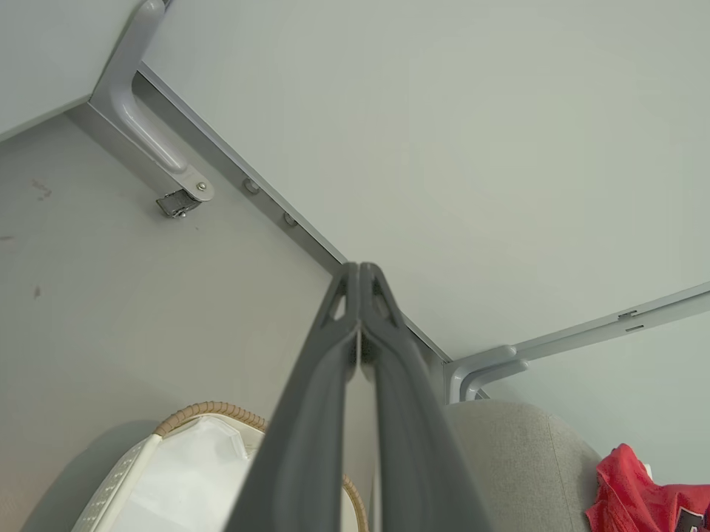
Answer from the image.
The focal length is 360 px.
> Say the depth of the spot at column 577, row 361. Report lengths in centimeters. Round it. Tell me briefly.
The depth is 88 centimeters.
> What's the distance from my viewpoint to the spot at column 467, row 73 (centimeters)? Round it. Tell me briefly.
Approximately 50 centimeters.
> Could you figure out which of the spot at column 476, row 224 and the spot at column 41, row 495 is farther away? Tell me briefly.
The spot at column 476, row 224, it's more distant.
> What's the 3D distance the spot at column 375, row 80 to the spot at column 555, row 505 (centimeters)? Round it. Tell me briefly.
Approximately 66 centimeters.
> How much distance lies between the spot at column 41, row 495 and the spot at column 577, row 361, point to point (centimeters)? Round it. Tell me briefly.
About 102 centimeters apart.
> Can you tell how far the spot at column 375, row 80 is from the camera (centimeters)? Round it. Tell me briefly.
That's 53 centimeters.
> Could you work out the distance between the spot at column 467, row 73 and the spot at column 476, row 224 (centimeters)? Round it. Tell me briefly.
I get 27 centimeters.
